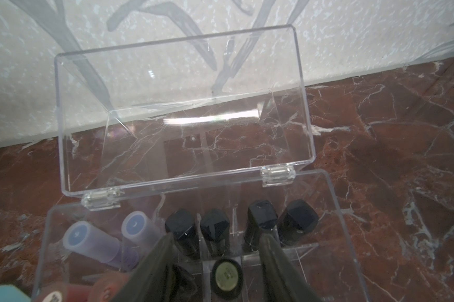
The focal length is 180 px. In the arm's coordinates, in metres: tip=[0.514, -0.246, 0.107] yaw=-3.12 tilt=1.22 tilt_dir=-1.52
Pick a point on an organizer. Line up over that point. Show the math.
Organizer: pixel (339, 233)
Spot straight below the gripper: (221, 275)
Gap right in the image ≈ 0.122 m
Gap up in the image ≈ 0.033 m
Image right, in the arm's axes = (cos(yaw), sin(yaw)) = (cos(-3.12), sin(-3.12)) = (-1.000, -0.022)
Image up, in the arm's axes = (-sin(yaw), cos(yaw)) = (0.022, -1.000)
Move = gap right × image right + gap up × image up = 0.122 × (-1.000, -0.022) + 0.033 × (0.022, -1.000) = (-0.121, -0.036) m
Goal = tip + move = (0.514, -0.246) + (-0.121, -0.036) = (0.393, -0.282) m
Length of the move = √((-0.121)² + (-0.036)²) = 0.126 m
Lined up to begin with (within 0.02 m)? 0.126 ≥ 0.02, so no
